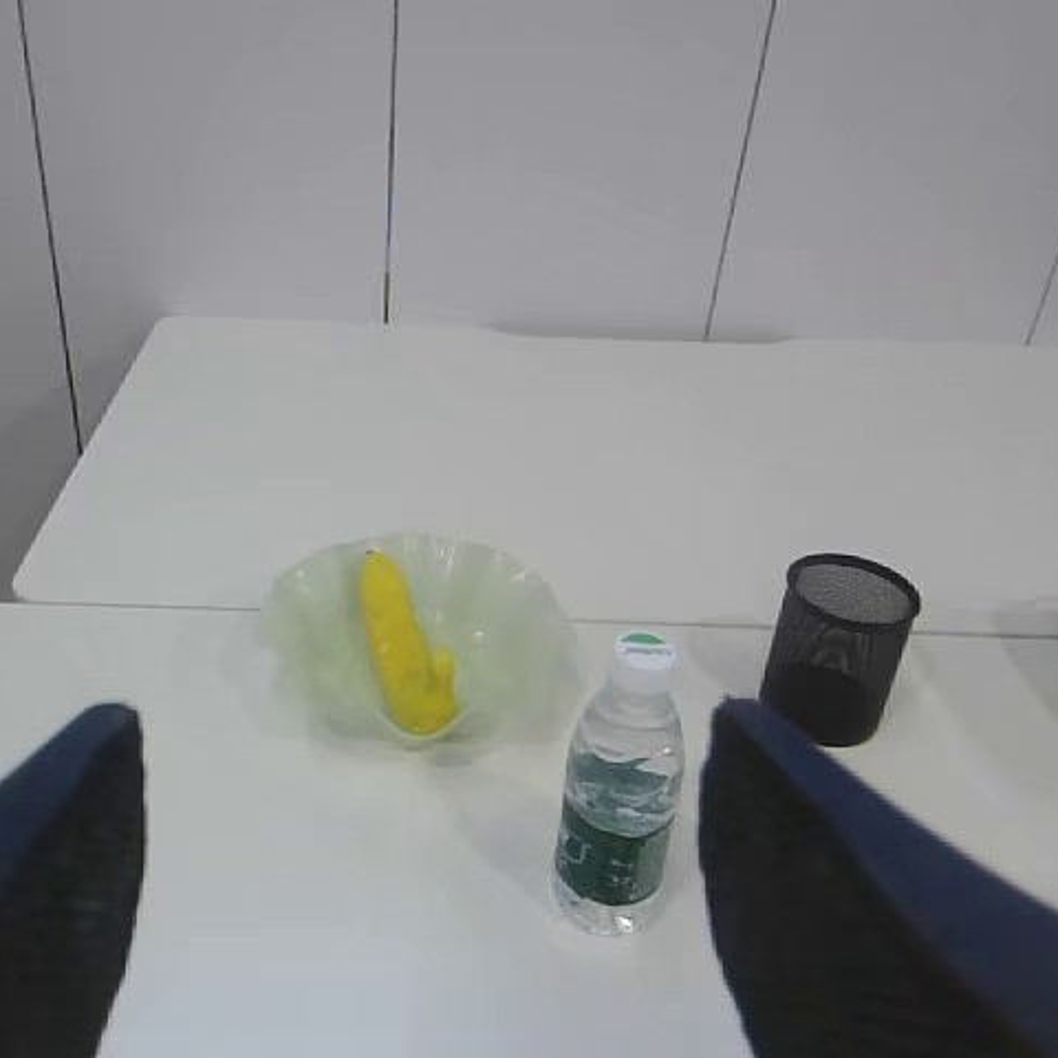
**To grasp the bottle, what opening width is needed, in centimeters?**
About 5.8cm

**Please determine how far apart the bottle at (618, 783) and the plate at (316, 642) are. Answer in centimeters.**
About 29.0cm

**Please report the distance between the lens and the bottle. Answer in centimeters.**
About 55.1cm

**Say the depth of the plate. Answer in centimeters.**
About 78.1cm

